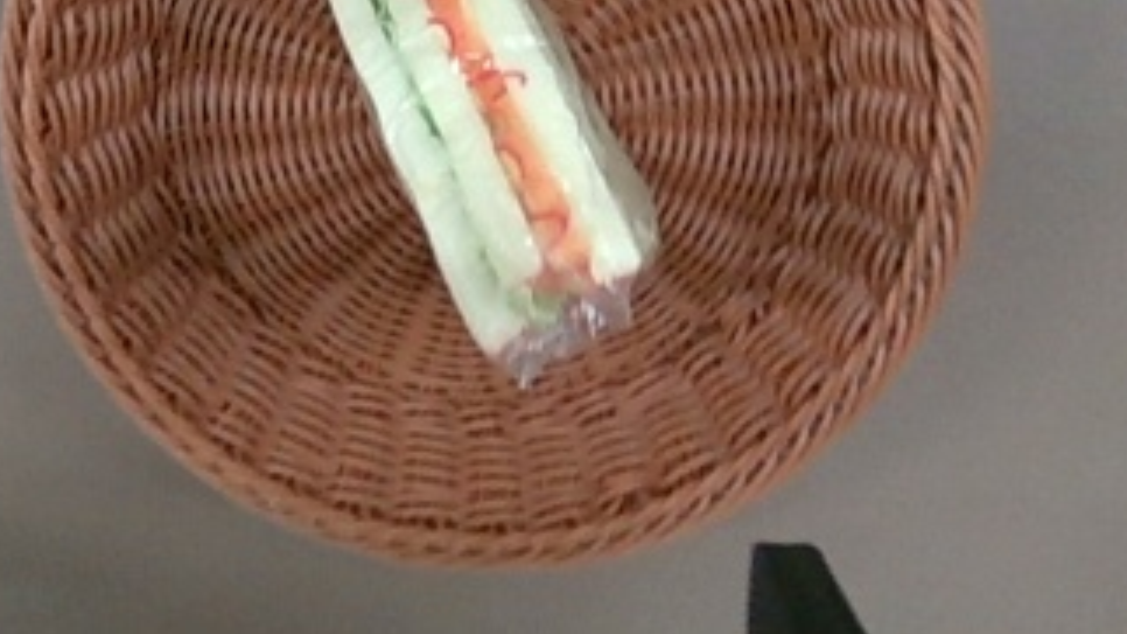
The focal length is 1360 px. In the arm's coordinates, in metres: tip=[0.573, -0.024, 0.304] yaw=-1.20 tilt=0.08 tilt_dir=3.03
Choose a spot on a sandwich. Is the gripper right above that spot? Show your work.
Sandwich: at (491, 131)
Spot straight below the gripper: (438, 146)
Error right in the picture ~ 0.014 m
Error up in the picture ~ 0.004 m
Picture right, in the arm's axes = (cos(yaw), sin(yaw)) = (cos(-1.20), sin(-1.20)) = (0.362, -0.932)
Picture up, in the arm's axes = (-sin(yaw), cos(yaw)) = (0.932, 0.362)
Move = error right * picture right + error up * picture up = 0.014 * (0.362, -0.932) + 0.004 * (0.932, 0.362) = (0.009, -0.012) m
Target = tip + move = (0.573, -0.024) + (0.009, -0.012) = (0.582, -0.036) m
Distance to move = sqrt(0.009**2 + (-0.012)**2) = 0.015 m
Lined up (within 0.02 m)? 0.015 < 0.02, so yes
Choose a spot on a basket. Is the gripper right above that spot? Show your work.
Basket: at (176, 324)
Spot straight below the gripper: (438, 146)
Error right in the picture ~ -0.091 m
Error up in the picture ~ -0.079 m
Picture right, in the arm's axes = (cos(yaw), sin(yaw)) = (cos(-1.20), sin(-1.20)) = (0.362, -0.932)
Picture up, in the arm's axes = (-sin(yaw), cos(yaw)) = (0.932, 0.362)
Move = error right * picture right + error up * picture up = -0.091 * (0.362, -0.932) + (-0.079) * (0.932, 0.362) = (-0.107, 0.056) m
Target = tip + move = (0.573, -0.024) + (-0.107, 0.056) = (0.466, 0.032) m
Distance to move = sqrt((-0.107)**2 + 0.056**2) = 0.121 m
Lined up (within 0.02 m)? 0.121 >= 0.02, so no
